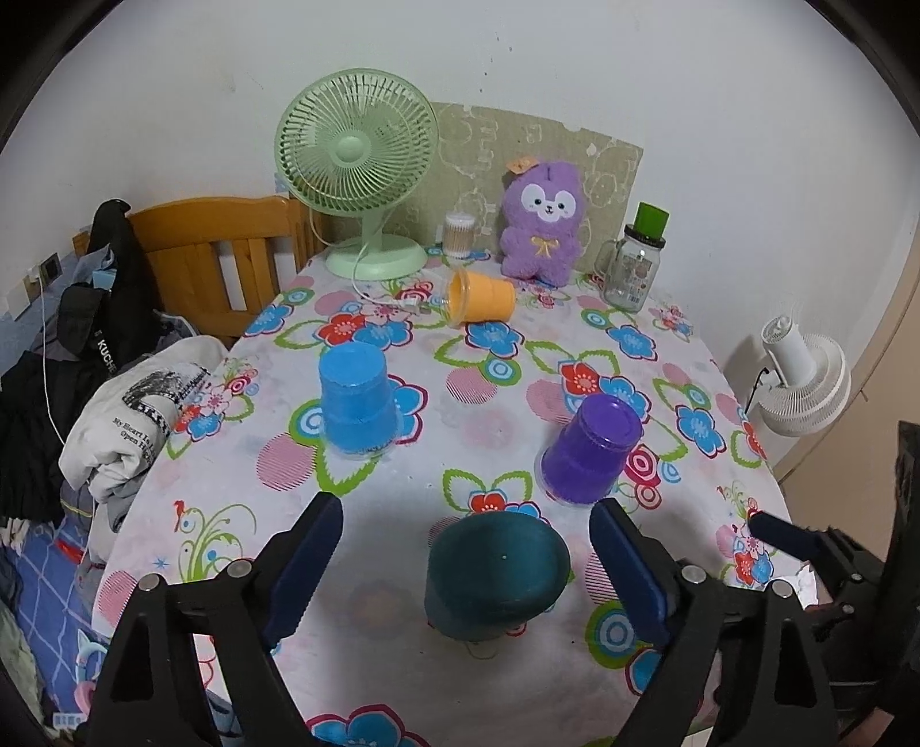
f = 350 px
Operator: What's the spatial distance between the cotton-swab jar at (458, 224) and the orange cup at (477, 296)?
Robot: Roughly 24.5 cm
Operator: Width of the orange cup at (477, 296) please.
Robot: Roughly 6.0 cm
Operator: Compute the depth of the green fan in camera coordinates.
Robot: Roughly 32.9 cm
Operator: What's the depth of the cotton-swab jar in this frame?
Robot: Roughly 56.9 cm
